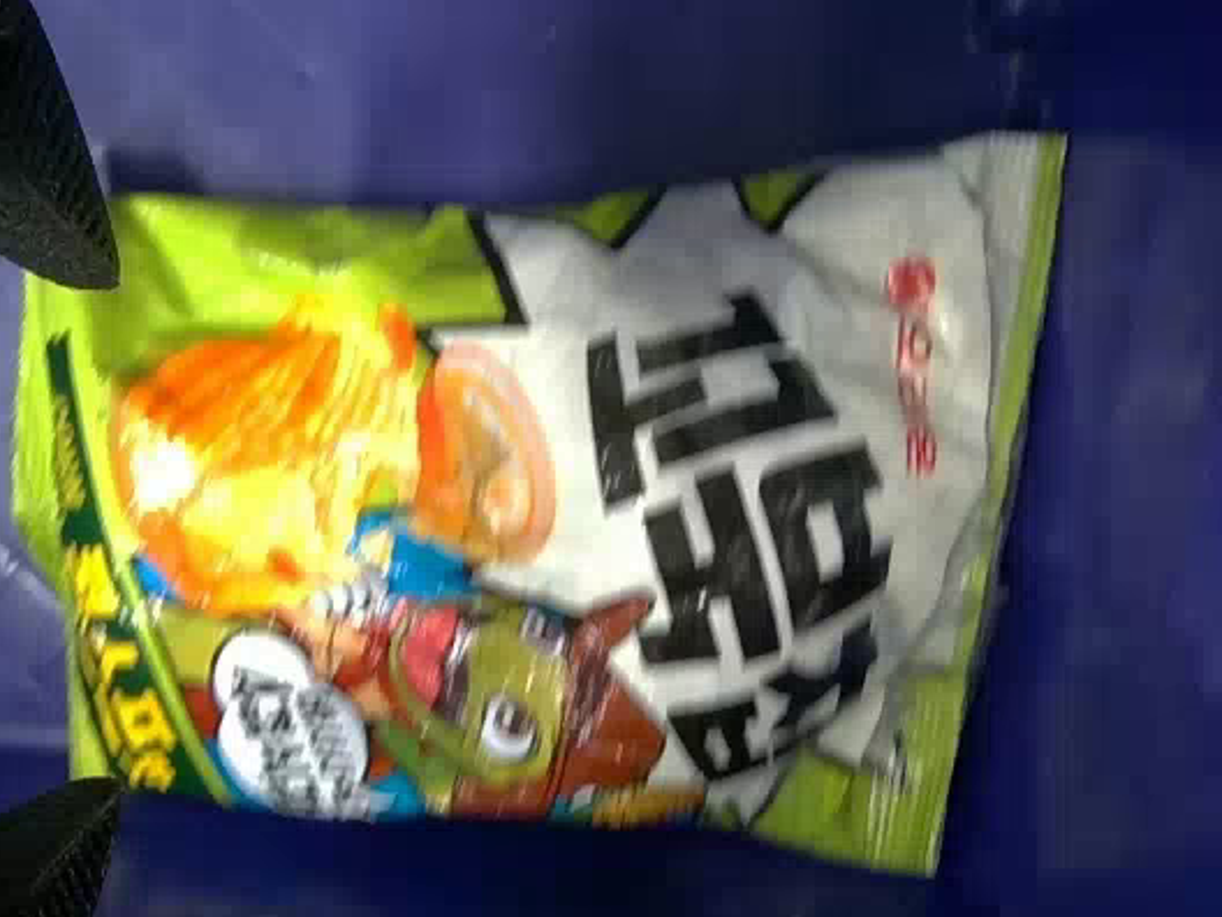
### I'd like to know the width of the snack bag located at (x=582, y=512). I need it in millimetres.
137 mm

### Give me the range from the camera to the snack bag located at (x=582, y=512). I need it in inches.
7.5 in

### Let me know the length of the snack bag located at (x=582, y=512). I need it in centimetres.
22.6 cm

